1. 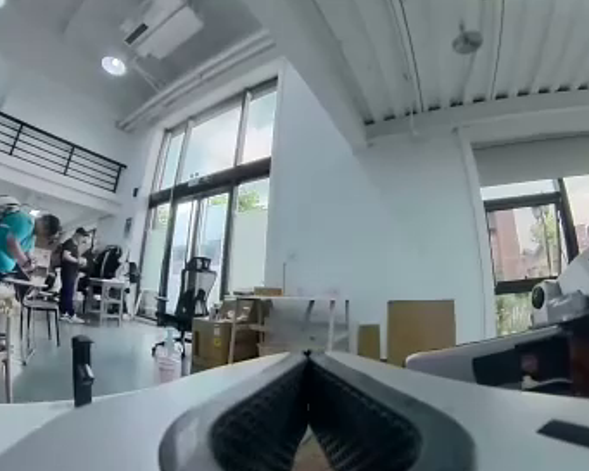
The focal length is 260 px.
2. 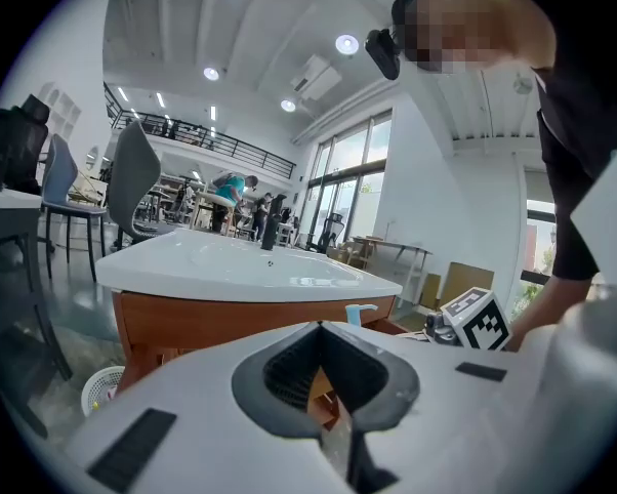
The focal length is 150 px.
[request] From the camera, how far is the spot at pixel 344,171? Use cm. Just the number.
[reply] 400
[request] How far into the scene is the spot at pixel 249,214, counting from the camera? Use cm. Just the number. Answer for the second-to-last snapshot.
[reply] 382
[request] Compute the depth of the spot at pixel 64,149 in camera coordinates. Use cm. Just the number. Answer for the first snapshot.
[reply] 441
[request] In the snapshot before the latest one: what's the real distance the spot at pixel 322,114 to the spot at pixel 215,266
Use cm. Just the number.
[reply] 270
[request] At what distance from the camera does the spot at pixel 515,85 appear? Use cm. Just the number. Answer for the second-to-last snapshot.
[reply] 178
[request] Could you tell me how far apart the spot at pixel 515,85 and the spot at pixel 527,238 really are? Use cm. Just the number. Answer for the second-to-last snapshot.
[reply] 149
